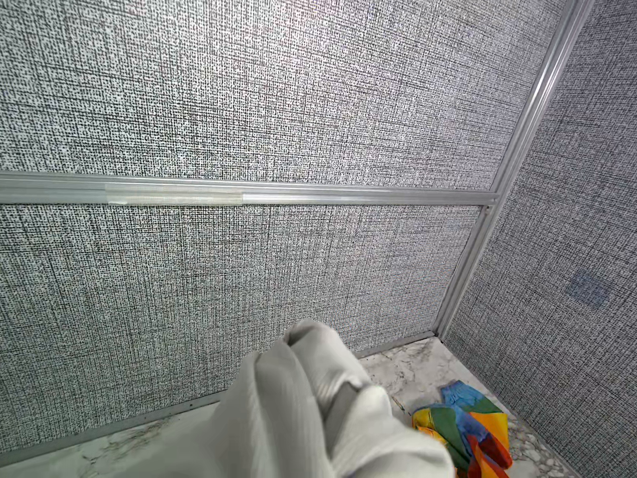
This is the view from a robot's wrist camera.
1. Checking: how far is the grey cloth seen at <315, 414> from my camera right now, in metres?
Roughly 0.077 metres.
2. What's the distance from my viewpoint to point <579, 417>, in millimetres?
Roughly 637 millimetres.
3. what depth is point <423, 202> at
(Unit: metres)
Roughly 0.677 metres.
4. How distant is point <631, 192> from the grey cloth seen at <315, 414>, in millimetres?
Roughly 822 millimetres.
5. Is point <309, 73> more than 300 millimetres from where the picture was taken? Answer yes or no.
Yes.
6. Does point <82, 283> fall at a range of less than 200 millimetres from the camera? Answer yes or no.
No.
